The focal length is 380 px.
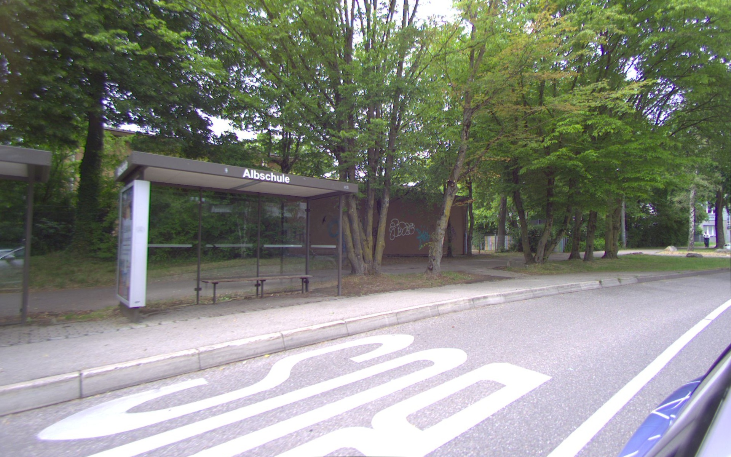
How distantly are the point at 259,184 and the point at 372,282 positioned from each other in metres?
3.74

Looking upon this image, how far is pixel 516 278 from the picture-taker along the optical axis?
36.4 ft

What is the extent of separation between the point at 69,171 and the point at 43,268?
5.86m

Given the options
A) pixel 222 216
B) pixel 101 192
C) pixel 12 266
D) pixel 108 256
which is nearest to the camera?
pixel 12 266

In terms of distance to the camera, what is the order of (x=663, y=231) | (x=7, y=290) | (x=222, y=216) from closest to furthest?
(x=7, y=290) → (x=222, y=216) → (x=663, y=231)

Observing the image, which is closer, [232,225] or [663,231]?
[232,225]

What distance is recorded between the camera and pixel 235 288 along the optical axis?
29.8ft

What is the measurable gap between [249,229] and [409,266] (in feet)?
21.1

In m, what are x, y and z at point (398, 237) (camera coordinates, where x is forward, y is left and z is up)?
(22.00, -2.21, -0.74)

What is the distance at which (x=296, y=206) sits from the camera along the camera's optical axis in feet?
51.2

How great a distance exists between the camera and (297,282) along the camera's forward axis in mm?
9875

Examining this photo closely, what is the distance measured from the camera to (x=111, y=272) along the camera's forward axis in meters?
10.6

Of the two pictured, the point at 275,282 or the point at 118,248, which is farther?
the point at 118,248

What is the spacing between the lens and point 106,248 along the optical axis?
1200 cm

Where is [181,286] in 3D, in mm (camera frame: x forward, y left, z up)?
(9456, 4492, -1504)

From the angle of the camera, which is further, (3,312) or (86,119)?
(86,119)

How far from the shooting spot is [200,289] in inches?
355

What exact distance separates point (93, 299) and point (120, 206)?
5.43 metres

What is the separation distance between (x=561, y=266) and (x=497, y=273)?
3.84 metres

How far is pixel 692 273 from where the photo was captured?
12.5 meters

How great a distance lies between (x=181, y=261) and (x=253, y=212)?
333 centimetres

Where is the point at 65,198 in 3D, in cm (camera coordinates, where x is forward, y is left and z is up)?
(1440, 1123, 93)

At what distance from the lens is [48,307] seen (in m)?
6.96
